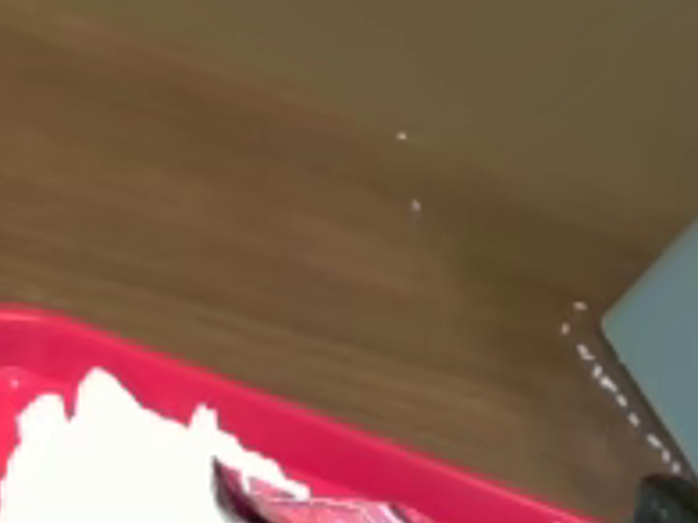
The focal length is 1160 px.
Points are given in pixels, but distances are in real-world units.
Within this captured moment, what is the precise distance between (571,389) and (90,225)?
0.225 meters

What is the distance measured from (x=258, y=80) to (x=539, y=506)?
308 mm

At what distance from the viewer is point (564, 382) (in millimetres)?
547

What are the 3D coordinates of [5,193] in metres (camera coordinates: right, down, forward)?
(-0.134, -0.025, 0.438)

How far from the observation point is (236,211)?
52.1 cm

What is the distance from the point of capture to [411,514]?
40.3 centimetres

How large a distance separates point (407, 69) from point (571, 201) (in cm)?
12.9

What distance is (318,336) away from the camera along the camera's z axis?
47.6cm

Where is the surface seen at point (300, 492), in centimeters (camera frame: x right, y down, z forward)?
(-1.6, 6.8, 36.1)

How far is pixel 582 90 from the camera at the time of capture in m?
0.717

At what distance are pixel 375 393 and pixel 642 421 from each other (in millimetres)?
148

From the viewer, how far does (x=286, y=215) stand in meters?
0.541

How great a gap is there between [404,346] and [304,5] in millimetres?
226

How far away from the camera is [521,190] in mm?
703

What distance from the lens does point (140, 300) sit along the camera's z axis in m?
0.432

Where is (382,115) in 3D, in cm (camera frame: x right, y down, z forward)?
(1.7, -8.6, 69.2)

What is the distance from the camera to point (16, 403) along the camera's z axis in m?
0.350
